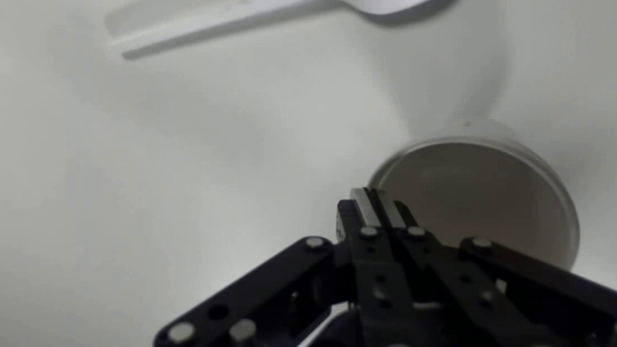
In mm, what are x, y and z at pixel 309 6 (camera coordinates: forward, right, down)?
(192, 0, -84)

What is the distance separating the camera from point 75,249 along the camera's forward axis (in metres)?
0.23

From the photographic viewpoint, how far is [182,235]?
239 millimetres

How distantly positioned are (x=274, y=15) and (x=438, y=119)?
0.395 feet

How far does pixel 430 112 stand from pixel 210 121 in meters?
0.13

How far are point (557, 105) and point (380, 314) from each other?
0.796ft

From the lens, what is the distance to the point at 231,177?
22.7 cm

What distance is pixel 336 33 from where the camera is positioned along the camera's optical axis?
20.1 centimetres

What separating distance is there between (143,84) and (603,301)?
19.6 centimetres

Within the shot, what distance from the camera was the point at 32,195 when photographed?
204mm

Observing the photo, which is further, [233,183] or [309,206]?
[309,206]

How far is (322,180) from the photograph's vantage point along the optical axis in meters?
0.24

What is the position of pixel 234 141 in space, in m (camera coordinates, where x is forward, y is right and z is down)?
(0.217, -0.042, -0.018)

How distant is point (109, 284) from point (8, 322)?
0.221 feet

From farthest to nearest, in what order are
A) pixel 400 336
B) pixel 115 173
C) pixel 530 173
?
1. pixel 115 173
2. pixel 530 173
3. pixel 400 336

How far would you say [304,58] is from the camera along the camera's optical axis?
8.01 inches

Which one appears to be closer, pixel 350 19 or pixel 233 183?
pixel 350 19

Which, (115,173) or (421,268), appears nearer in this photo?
(421,268)

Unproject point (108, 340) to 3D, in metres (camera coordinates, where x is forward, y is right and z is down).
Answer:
(0.265, -0.139, 0.117)

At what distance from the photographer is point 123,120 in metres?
0.20

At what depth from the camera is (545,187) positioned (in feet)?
0.59

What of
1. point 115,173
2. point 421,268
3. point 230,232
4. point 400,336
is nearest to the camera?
point 400,336

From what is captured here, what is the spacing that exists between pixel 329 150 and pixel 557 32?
0.497ft
